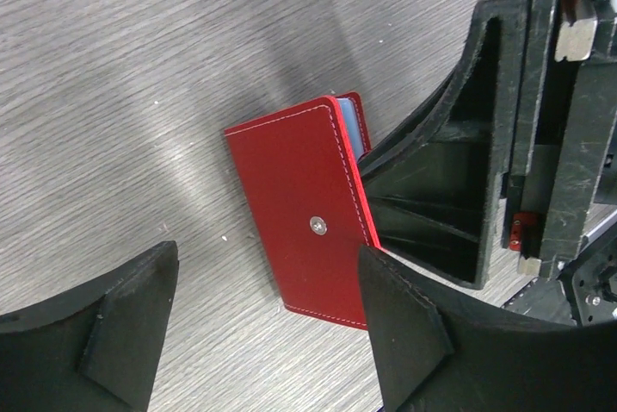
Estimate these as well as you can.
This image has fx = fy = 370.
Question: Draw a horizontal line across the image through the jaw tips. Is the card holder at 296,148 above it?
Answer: yes

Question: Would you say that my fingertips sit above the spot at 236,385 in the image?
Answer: yes

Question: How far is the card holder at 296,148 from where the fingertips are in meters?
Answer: 0.044 metres

